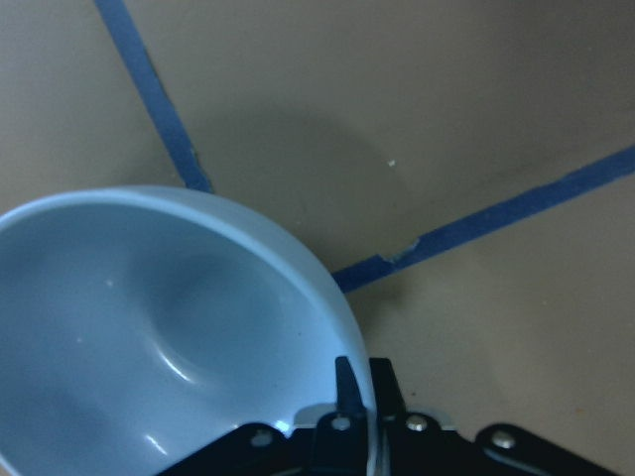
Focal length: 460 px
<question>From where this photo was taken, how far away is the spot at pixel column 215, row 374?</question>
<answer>approximately 7.7 inches</answer>
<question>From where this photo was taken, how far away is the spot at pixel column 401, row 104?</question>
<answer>approximately 7.0 inches</answer>
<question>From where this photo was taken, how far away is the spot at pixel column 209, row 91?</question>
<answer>approximately 7.1 inches</answer>
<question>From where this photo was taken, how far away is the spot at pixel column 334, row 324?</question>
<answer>approximately 5.5 inches</answer>
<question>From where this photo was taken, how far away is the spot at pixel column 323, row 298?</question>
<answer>approximately 5.6 inches</answer>
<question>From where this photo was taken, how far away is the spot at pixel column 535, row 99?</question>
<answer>approximately 6.9 inches</answer>
